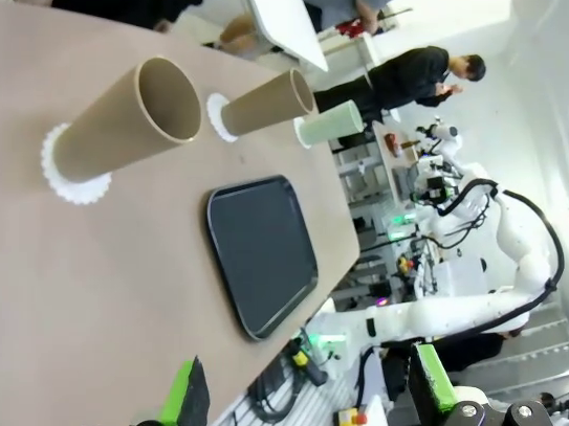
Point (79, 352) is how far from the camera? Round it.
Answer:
33 cm.
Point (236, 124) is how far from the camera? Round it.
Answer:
68 cm.
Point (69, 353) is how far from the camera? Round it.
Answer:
32 cm.
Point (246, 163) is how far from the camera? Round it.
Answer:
71 cm.
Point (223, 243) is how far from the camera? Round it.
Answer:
59 cm.
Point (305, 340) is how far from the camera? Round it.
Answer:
107 cm.
